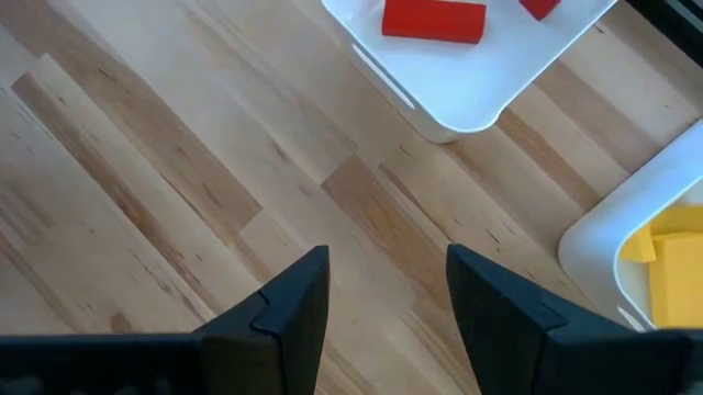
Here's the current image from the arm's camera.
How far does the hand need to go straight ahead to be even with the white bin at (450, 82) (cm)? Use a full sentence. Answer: The fingertips would draw even with the white bin at (450, 82) after a forward move of 20.2 centimeters.
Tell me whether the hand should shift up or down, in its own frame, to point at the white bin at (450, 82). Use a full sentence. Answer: In gripper coordinates, the vertical direction toward the white bin at (450, 82) is up.
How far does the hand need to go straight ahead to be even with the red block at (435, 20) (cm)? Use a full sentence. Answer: The fingertips would draw even with the red block at (435, 20) after a forward move of 20.4 centimeters.
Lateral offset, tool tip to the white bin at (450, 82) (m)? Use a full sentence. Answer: Compared with the fingertips, the white bin at (450, 82) sits off to the side by 0.063 meters to the right.
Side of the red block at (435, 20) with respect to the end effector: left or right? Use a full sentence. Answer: With the gripper as reference, the red block at (435, 20) sits to the right.
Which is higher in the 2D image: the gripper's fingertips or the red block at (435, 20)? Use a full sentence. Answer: In the 2D image, the red block at (435, 20) appears higher than the gripper's fingertips.
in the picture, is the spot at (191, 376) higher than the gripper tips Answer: No.
